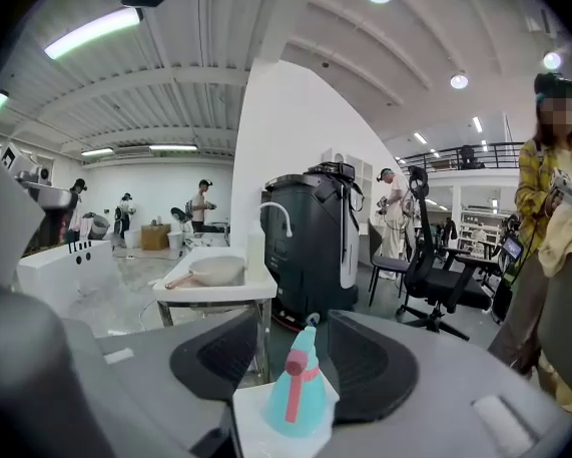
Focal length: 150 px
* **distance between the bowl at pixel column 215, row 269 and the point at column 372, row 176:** 291.9 centimeters
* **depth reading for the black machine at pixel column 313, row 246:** 90.7 centimeters
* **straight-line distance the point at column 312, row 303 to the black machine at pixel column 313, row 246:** 37.8 centimeters
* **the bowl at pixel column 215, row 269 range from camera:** 70.8 centimeters
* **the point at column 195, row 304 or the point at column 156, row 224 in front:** the point at column 195, row 304
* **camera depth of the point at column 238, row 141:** 112.7 centimeters
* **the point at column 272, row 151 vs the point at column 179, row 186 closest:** the point at column 272, row 151
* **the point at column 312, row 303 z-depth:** 90.8 centimeters
